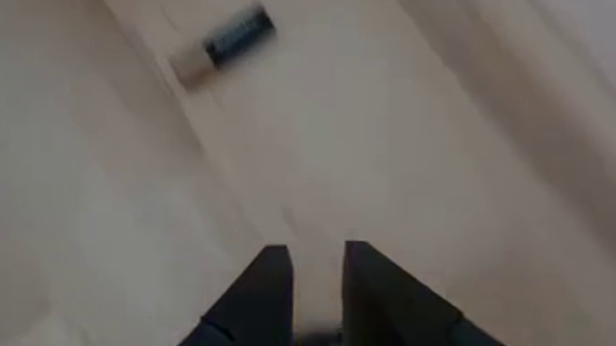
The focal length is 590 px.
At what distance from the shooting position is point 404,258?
0.25 meters

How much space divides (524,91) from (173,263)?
16.9 centimetres

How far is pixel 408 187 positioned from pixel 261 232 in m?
0.07

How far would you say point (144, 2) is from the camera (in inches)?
10.71

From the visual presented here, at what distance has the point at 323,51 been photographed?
268mm

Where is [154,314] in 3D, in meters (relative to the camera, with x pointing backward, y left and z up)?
(-0.248, 0.066, -0.060)

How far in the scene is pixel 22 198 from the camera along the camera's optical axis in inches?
10.07

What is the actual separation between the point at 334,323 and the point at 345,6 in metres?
0.14

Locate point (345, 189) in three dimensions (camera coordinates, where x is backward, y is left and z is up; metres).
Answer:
(-0.258, -0.015, -0.007)

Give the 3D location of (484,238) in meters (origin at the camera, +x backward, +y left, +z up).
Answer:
(-0.255, -0.073, -0.027)

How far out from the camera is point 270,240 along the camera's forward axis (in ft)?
0.83

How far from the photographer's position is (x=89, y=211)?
25.5 cm

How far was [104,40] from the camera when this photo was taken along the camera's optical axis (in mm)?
269

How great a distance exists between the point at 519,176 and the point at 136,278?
0.17 metres

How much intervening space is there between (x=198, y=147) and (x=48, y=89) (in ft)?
0.26

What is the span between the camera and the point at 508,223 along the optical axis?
0.839 feet

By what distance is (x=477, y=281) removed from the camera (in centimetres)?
25.2

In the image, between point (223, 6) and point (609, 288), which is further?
point (223, 6)

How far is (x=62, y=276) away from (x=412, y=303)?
0.21 m
